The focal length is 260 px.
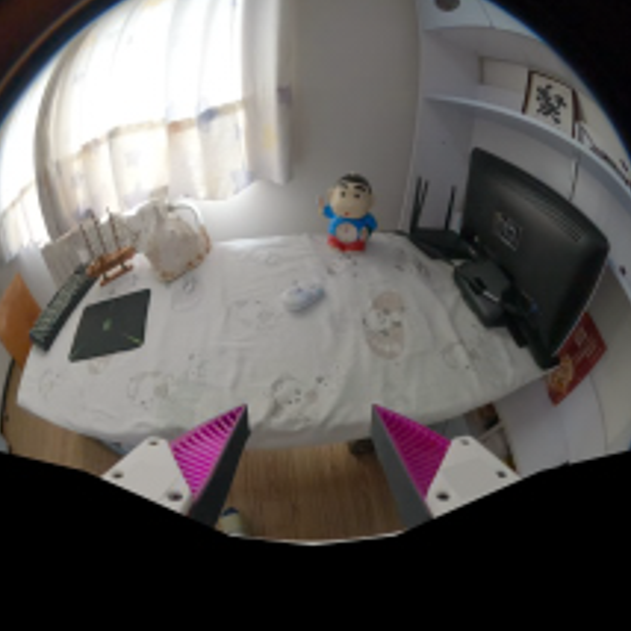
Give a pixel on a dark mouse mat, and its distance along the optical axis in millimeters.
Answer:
[110,325], 483 millimeters

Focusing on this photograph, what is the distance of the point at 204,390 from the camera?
1.352ft

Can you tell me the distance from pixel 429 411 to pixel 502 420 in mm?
363

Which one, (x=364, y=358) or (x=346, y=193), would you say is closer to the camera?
(x=364, y=358)

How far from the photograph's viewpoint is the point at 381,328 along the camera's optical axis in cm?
53.9

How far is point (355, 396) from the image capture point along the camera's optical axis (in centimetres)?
42.7

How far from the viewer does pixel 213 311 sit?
0.548 m

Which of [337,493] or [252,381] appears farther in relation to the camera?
[337,493]

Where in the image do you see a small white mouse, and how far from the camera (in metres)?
(305,299), 0.570 metres

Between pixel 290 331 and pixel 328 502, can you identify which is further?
pixel 328 502

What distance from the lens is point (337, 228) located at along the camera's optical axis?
691mm

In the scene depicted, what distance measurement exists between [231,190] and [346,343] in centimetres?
62.1

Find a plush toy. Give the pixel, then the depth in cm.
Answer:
(175, 240), 56.9 cm

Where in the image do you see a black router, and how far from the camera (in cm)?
[437, 240], 77.6 cm

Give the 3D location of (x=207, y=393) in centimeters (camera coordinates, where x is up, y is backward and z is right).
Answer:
(-13.7, -40.9, -18.7)

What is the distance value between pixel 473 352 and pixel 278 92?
893mm

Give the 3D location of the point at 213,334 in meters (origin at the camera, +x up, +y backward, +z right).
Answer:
(-0.040, -0.501, -0.208)

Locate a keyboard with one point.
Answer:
(63, 308)

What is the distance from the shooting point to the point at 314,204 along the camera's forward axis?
0.963 metres

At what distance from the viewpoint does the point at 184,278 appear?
62.2 cm

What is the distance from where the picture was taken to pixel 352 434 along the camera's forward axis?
1.320ft

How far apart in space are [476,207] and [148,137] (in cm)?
112.1

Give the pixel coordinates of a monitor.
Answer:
(532, 243)
